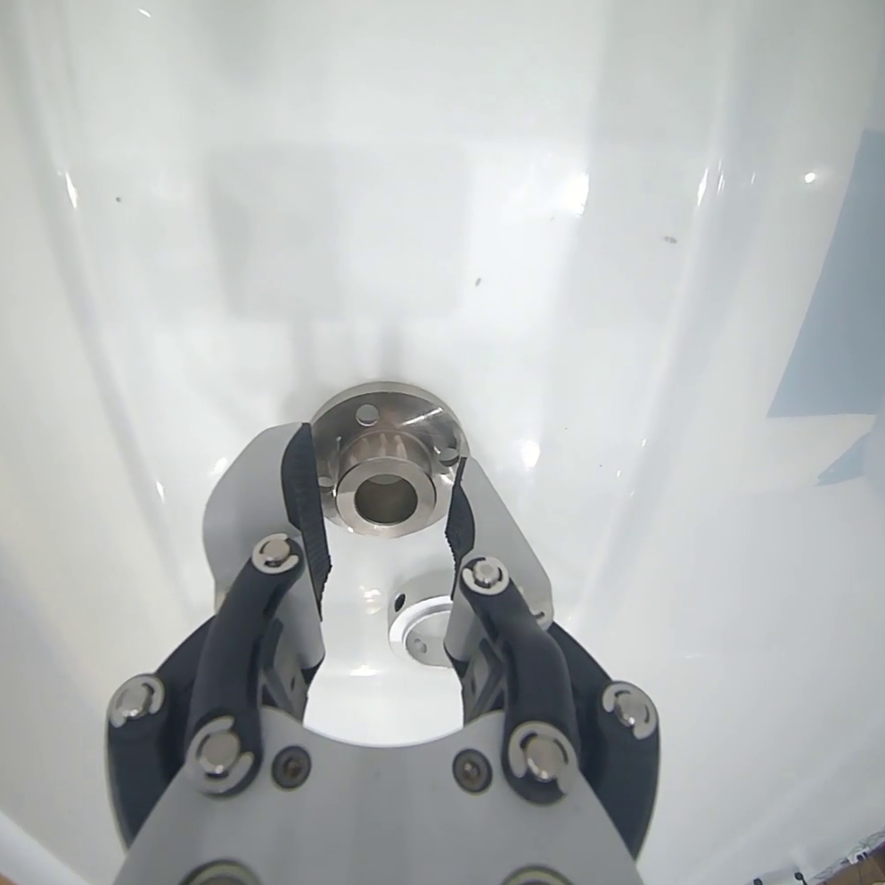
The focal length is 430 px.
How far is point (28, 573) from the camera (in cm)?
17.0
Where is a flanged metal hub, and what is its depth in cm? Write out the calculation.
Location: (389, 444)
Edge pixels: (382, 381), (402, 535)
Size in pixels = √((402 - 382)² + (535 - 381)²) = 155 px
Physical size ≈ 5.0 cm
Depth = focal length × physical size / size in pixels = 430 × 5.0 / 155 = 13.9 cm
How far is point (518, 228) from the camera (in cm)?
11.1
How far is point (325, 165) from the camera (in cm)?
10.3
